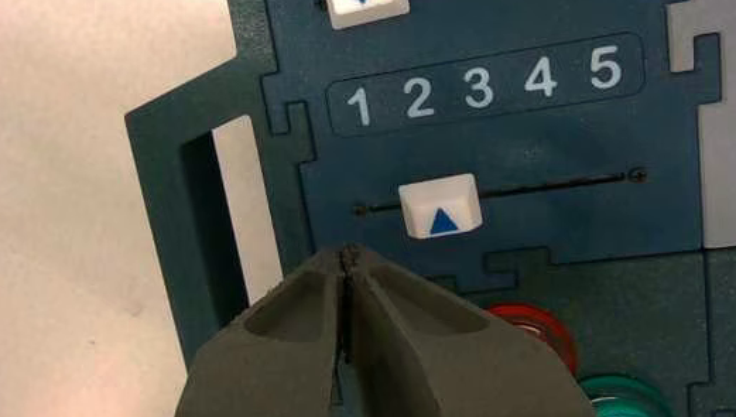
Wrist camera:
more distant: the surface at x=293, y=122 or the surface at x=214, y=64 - The surface at x=214, y=64.
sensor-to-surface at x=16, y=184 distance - 266 millimeters.
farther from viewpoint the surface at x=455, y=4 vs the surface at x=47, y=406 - The surface at x=47, y=406.
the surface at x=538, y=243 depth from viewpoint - 164 millimeters.
